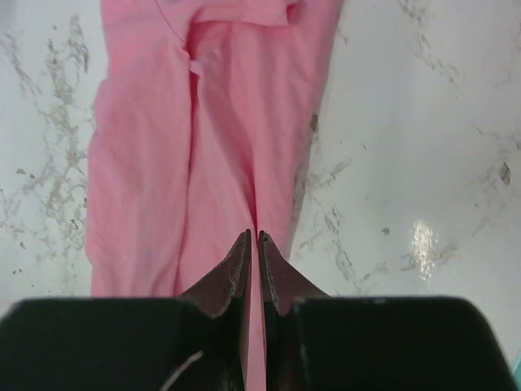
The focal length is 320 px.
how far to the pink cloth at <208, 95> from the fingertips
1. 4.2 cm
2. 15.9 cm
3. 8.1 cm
2
